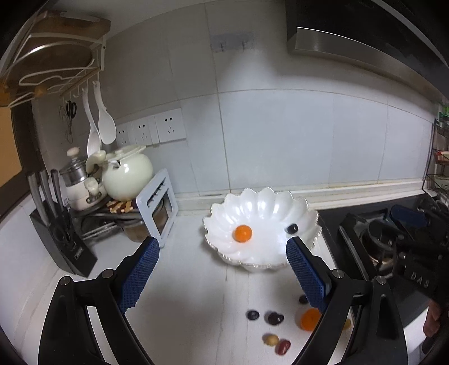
**If a portrait-mode effect kept the foreground crisp and blurred the background, which of the bigger orange at <309, 320> or the dark berry would end up blurrier?**
The dark berry

**Pulled directly away from the camera, would the bigger orange at <309, 320> lead the way ahead of the dark berry?**
No

**If a spotlight crossed the photo starting at the right edge, would it light the bigger orange at <309, 320> before or after lighting the centre?**
Before

